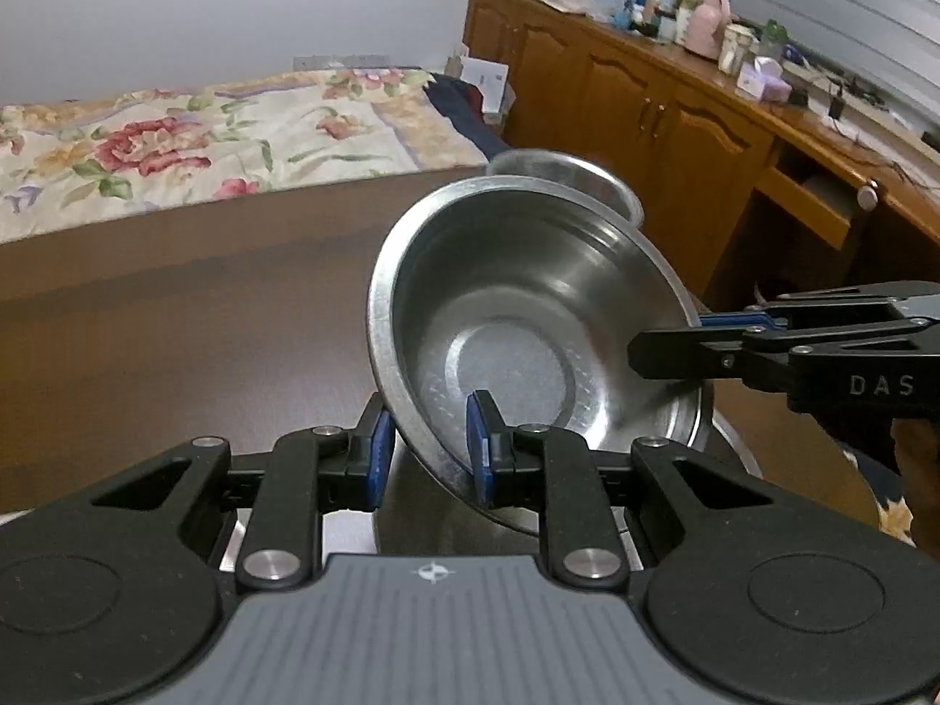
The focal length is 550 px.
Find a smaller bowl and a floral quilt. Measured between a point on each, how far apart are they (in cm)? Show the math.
Smaller bowl: at (574, 166), depth: about 48.4 cm
Floral quilt: at (6, 173), depth: about 85.8 cm
Gap in the image plane: about 102.9 cm
Depth gap = 85.8 - 48.4 = 37.4 cm
Straight-line distance = sqrt(gap in the image plane^2 + depth gap^2) = sqrt(102.9^2 + 37.4^2) = 109.5 cm
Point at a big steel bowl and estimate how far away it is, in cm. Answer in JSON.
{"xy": [517, 288], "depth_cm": 22.3}
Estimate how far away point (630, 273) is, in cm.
21.7
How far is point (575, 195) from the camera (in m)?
0.22
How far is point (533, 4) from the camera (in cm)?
180.4
